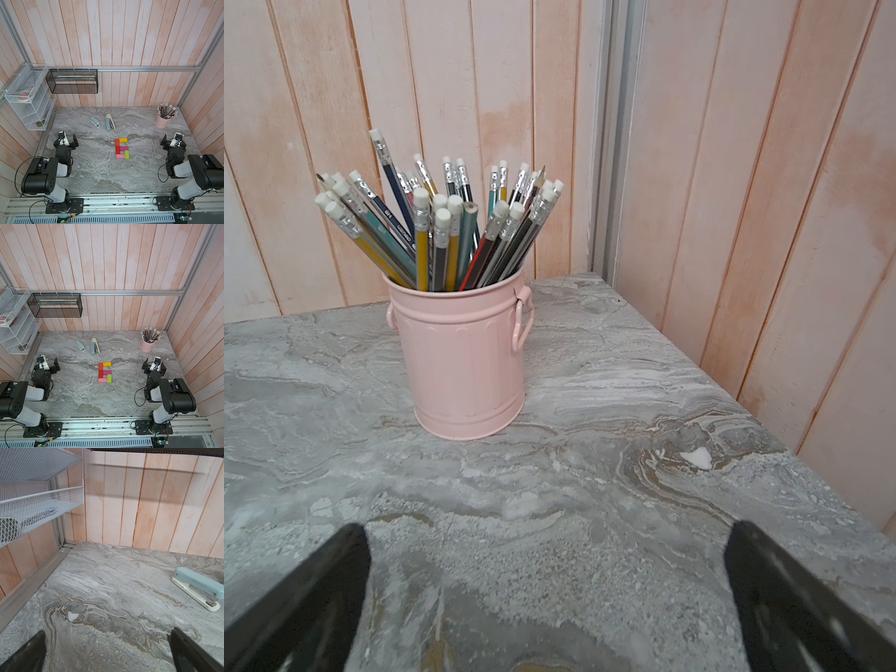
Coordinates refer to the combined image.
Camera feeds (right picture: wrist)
Input: Figure out the distance from the fingertips to the pink pencil cup located at [465, 360].
Output: 16.2 centimeters.
